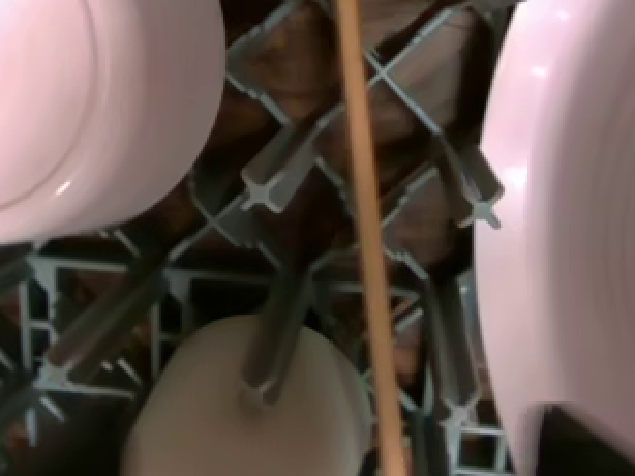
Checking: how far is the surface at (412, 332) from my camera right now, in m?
0.249 m
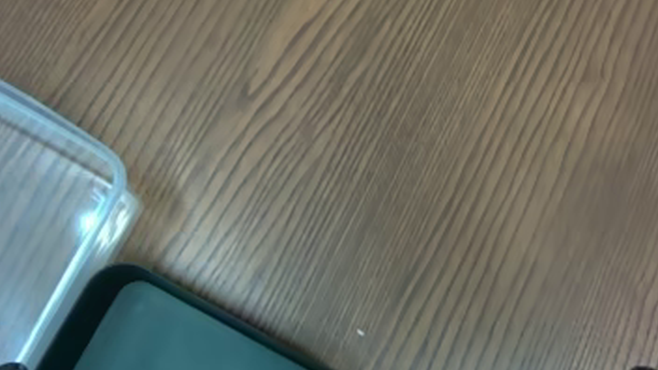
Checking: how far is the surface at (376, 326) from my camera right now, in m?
0.413 m
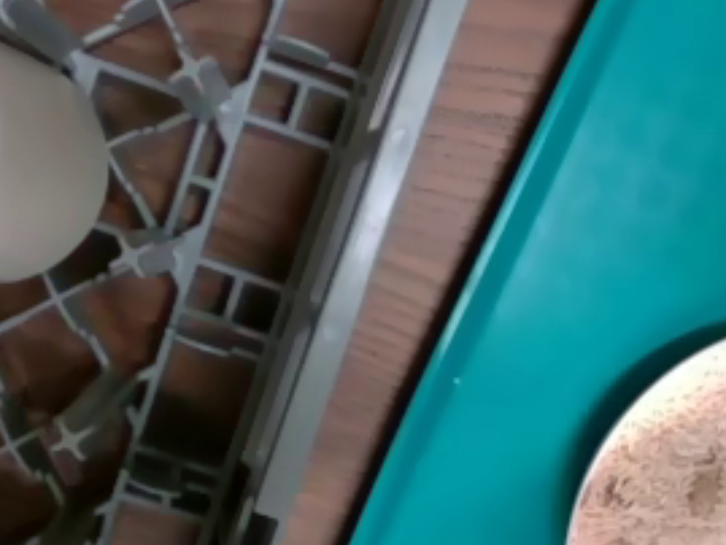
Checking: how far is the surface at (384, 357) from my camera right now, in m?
0.334 m
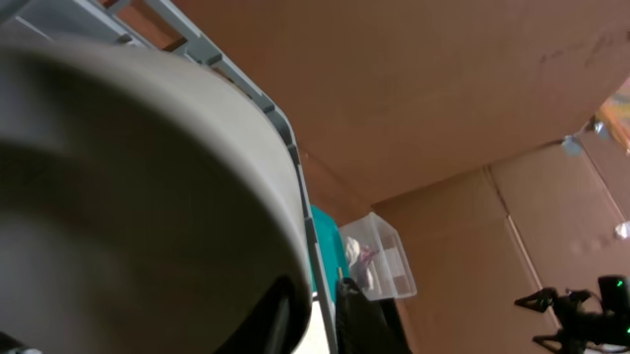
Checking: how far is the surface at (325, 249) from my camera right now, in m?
0.632 m
